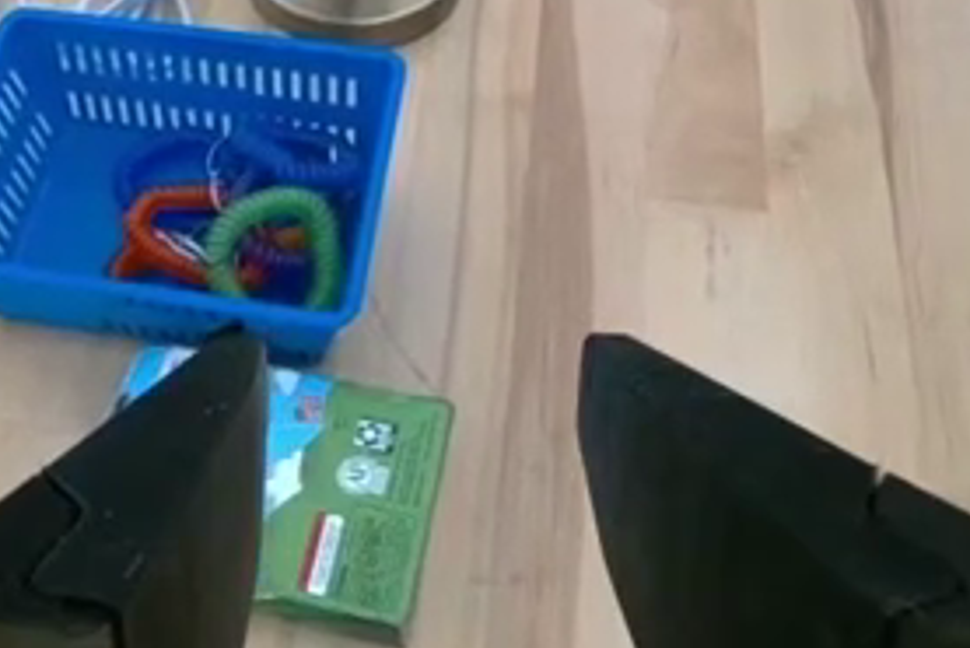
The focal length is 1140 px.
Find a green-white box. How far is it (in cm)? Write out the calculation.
Location: (362, 502)
Edges: (320, 618), (363, 387)
Apparent size = √((363 - 320)² + (618 - 387)²) = 235 px
Real size ≈ 7.2 cm
Depth = focal length · real size / apparent size = 1140 · 7.2 / 235 = 34.9 cm
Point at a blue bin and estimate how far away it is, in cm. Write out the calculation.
Location: (152, 180)
Edges: (124, 335), (172, 23)
Apparent size = √((172 - 124)² + (335 - 23)²) = 316 px
Real size ≈ 11.7 cm
Depth = focal length · real size / apparent size = 1140 · 11.7 / 316 = 42.2 cm
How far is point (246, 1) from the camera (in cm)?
49.9
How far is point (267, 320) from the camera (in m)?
0.351
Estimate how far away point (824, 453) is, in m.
0.078
